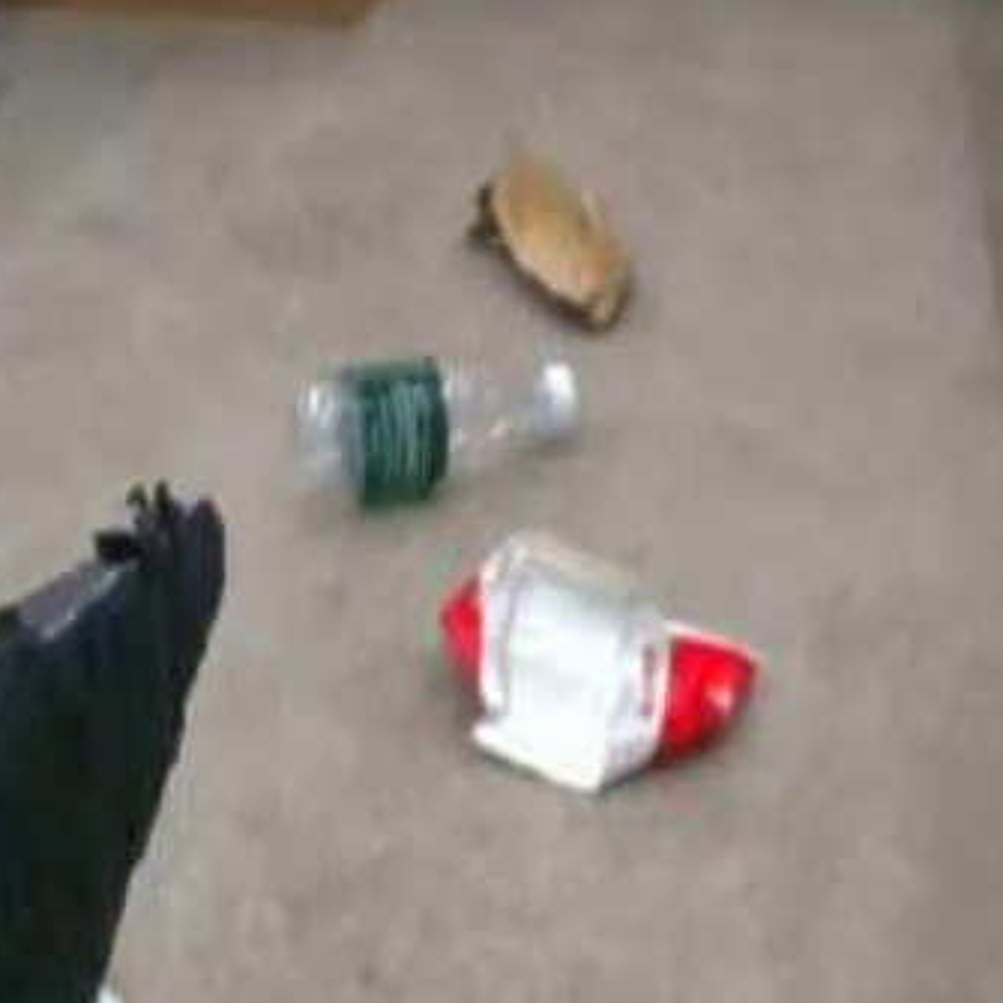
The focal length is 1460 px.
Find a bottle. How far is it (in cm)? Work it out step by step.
Location: (387, 432)
Opposite edges: (297, 434), (567, 434)
Size in the image = 567 - 297 = 270 px
True size ≈ 17.3 cm
Distance = focal length · true size / size in the image = 1460 · 17.3 / 270 = 93.5 cm
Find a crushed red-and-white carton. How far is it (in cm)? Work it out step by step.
Location: (597, 687)
Opposite edges: (450, 596), (696, 750)
Size in the image = √((696 - 450)² + (750 - 596)²) = 290 px
True size ≈ 13.7 cm
Distance = focal length · true size / size in the image = 1460 · 13.7 / 290 = 69.0 cm
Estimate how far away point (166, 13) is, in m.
1.630
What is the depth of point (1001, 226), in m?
1.258
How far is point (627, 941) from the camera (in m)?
0.642
